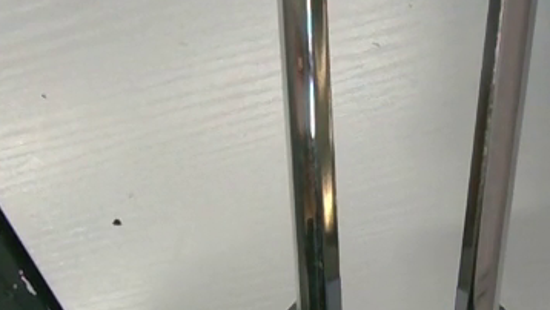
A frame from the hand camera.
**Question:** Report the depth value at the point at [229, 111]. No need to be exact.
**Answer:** 21 cm.

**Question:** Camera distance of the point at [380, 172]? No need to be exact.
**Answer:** 20 cm.

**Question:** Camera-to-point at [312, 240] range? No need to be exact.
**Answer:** 9 cm.

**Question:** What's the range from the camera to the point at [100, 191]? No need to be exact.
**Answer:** 24 cm.

